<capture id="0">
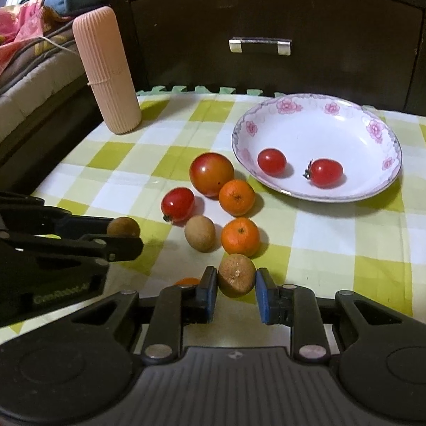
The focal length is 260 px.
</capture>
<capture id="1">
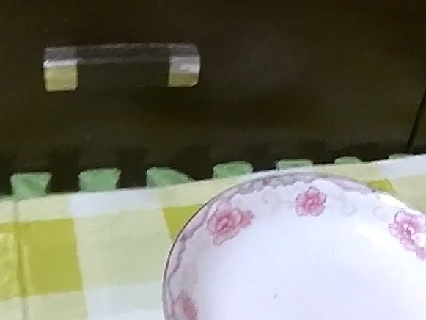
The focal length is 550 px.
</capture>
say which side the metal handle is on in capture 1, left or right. left
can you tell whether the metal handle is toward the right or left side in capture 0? right
